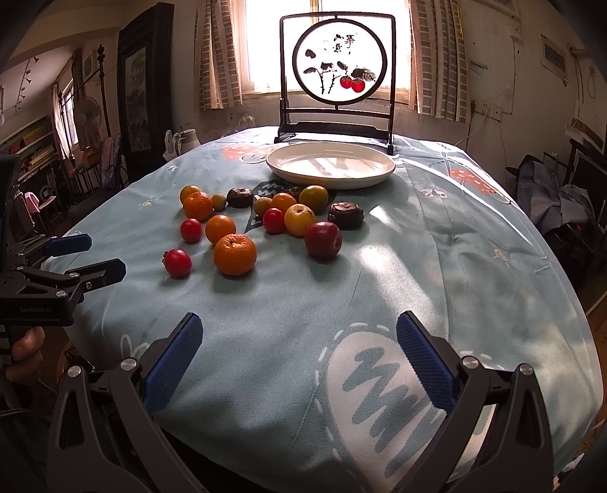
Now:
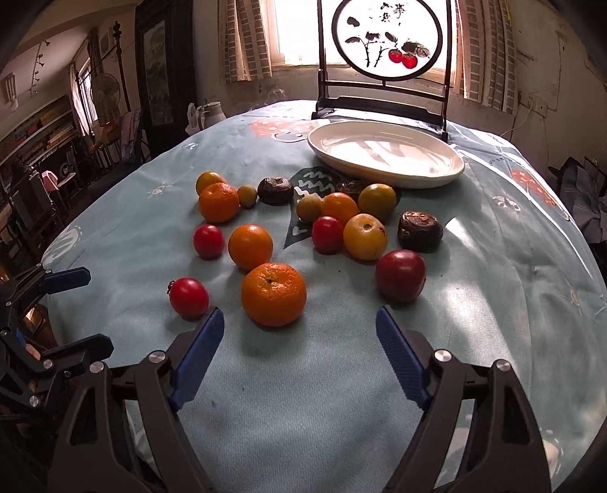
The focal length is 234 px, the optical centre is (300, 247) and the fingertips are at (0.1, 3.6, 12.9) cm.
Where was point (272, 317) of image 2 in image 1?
[233, 266]
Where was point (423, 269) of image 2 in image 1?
[336, 232]
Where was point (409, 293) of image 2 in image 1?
[326, 250]
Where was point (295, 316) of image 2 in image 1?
[249, 267]
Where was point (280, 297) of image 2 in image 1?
[237, 251]
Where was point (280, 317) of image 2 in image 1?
[239, 266]
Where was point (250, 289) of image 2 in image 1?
[218, 248]
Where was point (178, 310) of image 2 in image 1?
[170, 271]
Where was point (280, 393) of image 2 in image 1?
[237, 311]
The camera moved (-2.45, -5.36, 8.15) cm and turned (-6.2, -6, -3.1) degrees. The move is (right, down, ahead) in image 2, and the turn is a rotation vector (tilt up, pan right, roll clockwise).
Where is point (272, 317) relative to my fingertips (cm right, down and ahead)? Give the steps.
Same point in image 1: (233, 266)
Lens distortion: small
Corrected for the turn = (233, 266) rotated by (6.2, 6, 3.1) degrees = (259, 238)
Disparity in y = 238 - 317 = -79 px
Pixels from centre = 238 - 247 = -9 px
Depth = (focal length * move down - pixels from centre * move ahead) / disparity = (234 * (-5.36) - (-9) * 8.15) / (-79) = (-1254.24 - (-73.35)) / (-79) = -1180.89 / (-79) = 14.9 cm
Right of the camera: about -1.9 cm
Down from the camera: about 4.6 cm
From the fingertips = (right, down, depth) - fingertips = (-1.9, 4.6, 14.9) - (0.1, 3.6, 12.9) = (-2.0, 1.0, 2.0) cm
Between the fingers? no
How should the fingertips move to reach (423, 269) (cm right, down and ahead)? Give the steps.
Same point in image 1: (336, 232)
Lens distortion: large, but it mostly cancels out here
Corrected for the turn = (336, 232) rotated by (6.2, 6, 3.1) degrees = (364, 208)
Disparity in y = 208 - 269 = -61 px
Pixels from centre = 208 - 247 = -39 px
Depth = (focal length * move down - pixels from centre * move ahead) / disparity = (234 * (-5.36) - (-39) * 8.15) / (-61) = (-1254.24 - (-317.85)) / (-61) = -936.39 / (-61) = 15.4 cm
Right of the camera: about 9.0 cm
Down from the camera: about 1.6 cm
From the fingertips = (right, down, depth) - fingertips = (9.0, 1.6, 15.4) - (0.1, 3.6, 12.9) = (8.9, -2.0, 2.5) cm
Between the fingers? no
